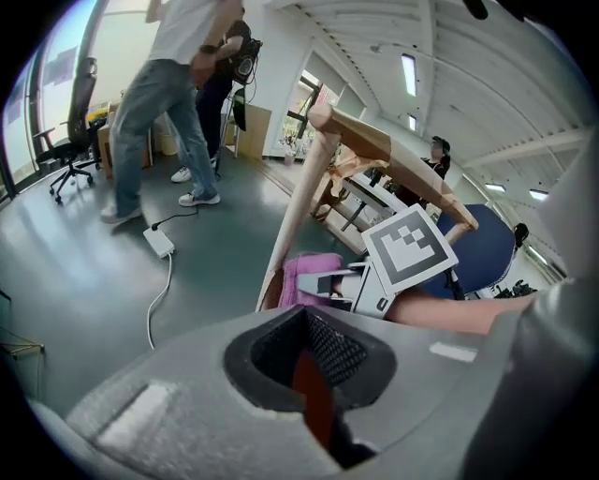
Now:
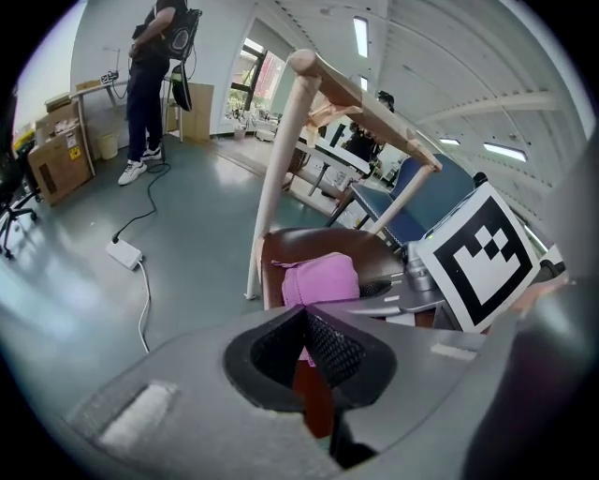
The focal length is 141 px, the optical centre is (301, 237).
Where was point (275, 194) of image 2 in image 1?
[290, 237]
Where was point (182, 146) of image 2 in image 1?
[235, 162]
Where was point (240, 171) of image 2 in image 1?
[282, 195]
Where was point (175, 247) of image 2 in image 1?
[205, 250]
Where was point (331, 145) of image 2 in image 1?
[371, 185]
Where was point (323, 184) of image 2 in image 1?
[359, 221]
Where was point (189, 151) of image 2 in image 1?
[240, 167]
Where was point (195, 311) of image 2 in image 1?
[203, 313]
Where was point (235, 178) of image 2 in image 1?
[276, 201]
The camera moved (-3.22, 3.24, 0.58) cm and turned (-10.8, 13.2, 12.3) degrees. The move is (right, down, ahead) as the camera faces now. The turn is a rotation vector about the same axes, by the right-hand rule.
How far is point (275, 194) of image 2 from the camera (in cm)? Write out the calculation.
Match in image 1: (290, 237)
Lens distortion: small
Corrected for the turn = (290, 237) rotated by (10.8, -13.2, -12.3) degrees = (253, 216)
Parallax in x = 253 - 275 = -22 px
Pixels from centre = 253 - 301 = -48 px
Depth = (focal length × move right - pixels from centre × move ahead) / parallax = (141 × (-3.22) - (-48) × 0.58) / (-22) = (-454.02 - (-27.84)) / (-22) = -426.18 / (-22) = 19.4 cm
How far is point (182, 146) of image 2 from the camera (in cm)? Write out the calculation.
Match in image 1: (235, 162)
Lens distortion: too large to triangulate
Depth by eye ≈ 111.2 cm
